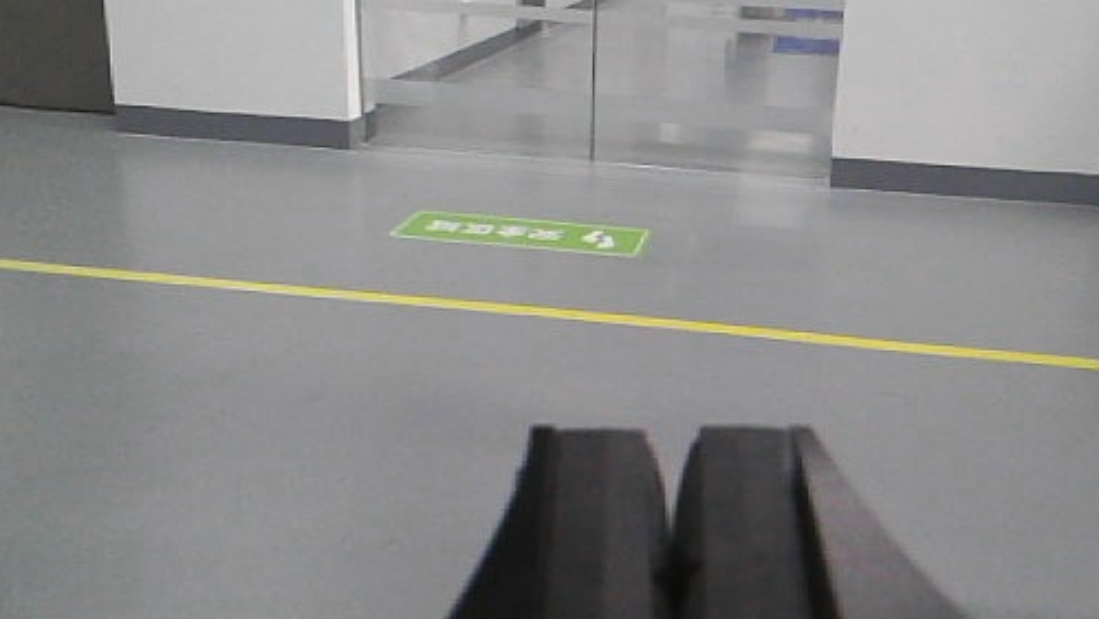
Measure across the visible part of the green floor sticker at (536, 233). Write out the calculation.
Actual span ~ 75.0 cm
Edge pixels: (405, 222), (644, 243)
Apparent span = sqrt((644 - 405)**2 + (243 - 222)**2) = 240 px
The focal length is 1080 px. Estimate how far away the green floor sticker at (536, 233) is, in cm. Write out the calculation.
Depth = focal length * actual span / apparent span = 1080 * 75.0 / 240 = 337.5 cm
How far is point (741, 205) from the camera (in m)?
3.665
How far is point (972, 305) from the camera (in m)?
2.858
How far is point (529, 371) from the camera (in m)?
2.365
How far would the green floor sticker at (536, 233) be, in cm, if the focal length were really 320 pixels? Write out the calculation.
Depth = focal length * actual span / apparent span = 320 * 75.0 / 240 = 100.0 cm
